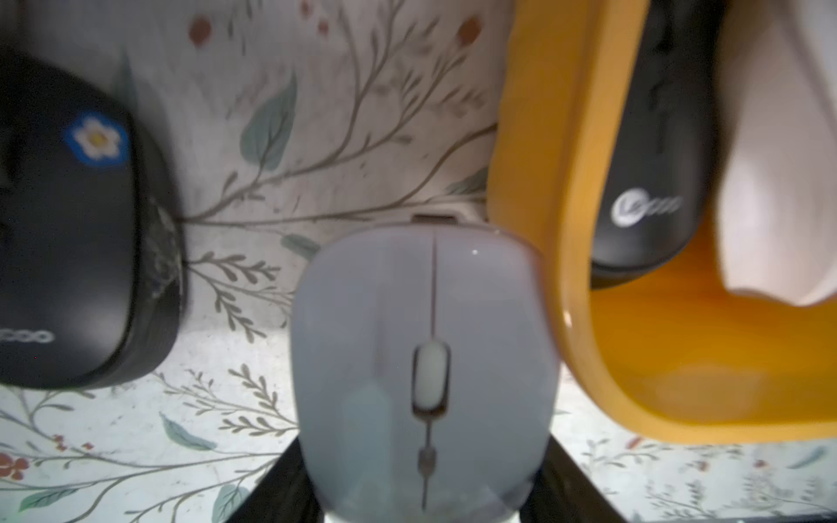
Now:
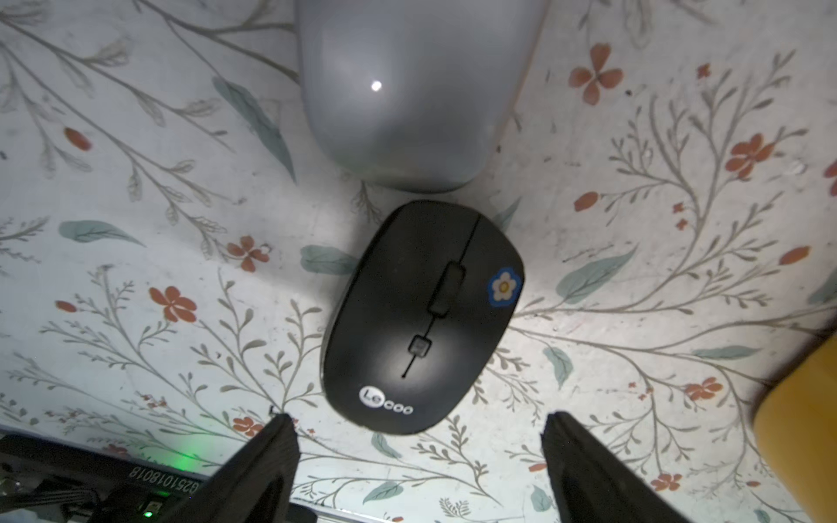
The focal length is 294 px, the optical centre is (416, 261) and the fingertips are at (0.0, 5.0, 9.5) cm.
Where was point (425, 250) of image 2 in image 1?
out of view
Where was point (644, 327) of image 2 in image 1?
[372, 176]
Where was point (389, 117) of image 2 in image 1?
out of view
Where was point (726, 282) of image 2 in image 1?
[420, 88]
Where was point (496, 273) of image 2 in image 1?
[74, 119]
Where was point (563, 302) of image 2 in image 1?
[262, 171]
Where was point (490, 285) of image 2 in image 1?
[70, 137]
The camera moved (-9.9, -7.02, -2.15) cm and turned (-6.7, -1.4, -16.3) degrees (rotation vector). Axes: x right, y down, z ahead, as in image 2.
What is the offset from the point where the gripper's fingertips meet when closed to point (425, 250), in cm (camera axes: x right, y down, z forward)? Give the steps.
In image 1: out of view, so can't triangulate
Depth by eye ≈ 8.7 cm
Right of the camera = (x - centre x) × depth / focal length = (425 - 416) × 8.7 / 294 = 0.3 cm
Down from the camera = (y - centre y) × depth / focal length = (250 - 261) × 8.7 / 294 = -0.3 cm
Offset = (right, down, depth) - fingertips = (0.3, -0.3, 8.7) - (0.0, 5.0, 9.5) = (0.3, -5.3, -0.8) cm
Is that point where the fingertips would close? no
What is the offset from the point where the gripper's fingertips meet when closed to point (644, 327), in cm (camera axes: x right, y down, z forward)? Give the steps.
In image 1: (372, 176)
Lens distortion: small
Without the rotation = (372, 176) rotated by (6.7, 1.4, 16.3) degrees = (409, 129)
Disparity in x = 409 - 644 = -235 px
Pixels from centre = 409 - 416 = -7 px
Depth = (focal length × move right - pixels from centre × move ahead) / disparity = (294 × (-9.9) - (-7) × (-2.15)) / (-235) = (-2910.6 - 15.05) / (-235) = -2925.65 / (-235) = 12.4 cm
Right of the camera ≈ 9.7 cm
Down from the camera ≈ 2.6 cm
Offset = (right, down, depth) - fingertips = (9.7, 2.6, 12.4) - (0.0, 5.0, 9.5) = (9.7, -2.4, 2.9) cm
Is that point where the fingertips would close? no
